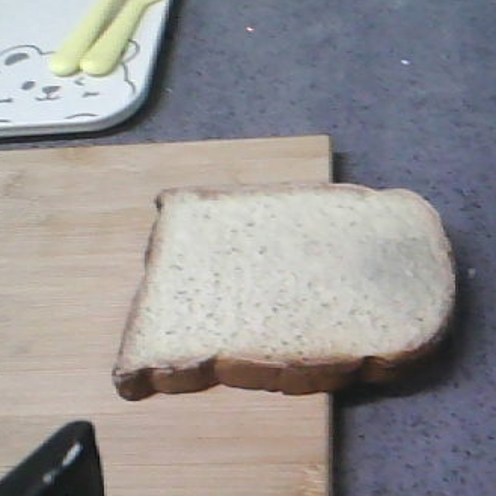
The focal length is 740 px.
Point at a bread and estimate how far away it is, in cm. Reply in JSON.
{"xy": [302, 287], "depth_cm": 31.3}
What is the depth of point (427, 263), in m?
0.32
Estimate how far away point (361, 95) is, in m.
0.46
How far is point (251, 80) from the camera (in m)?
0.48
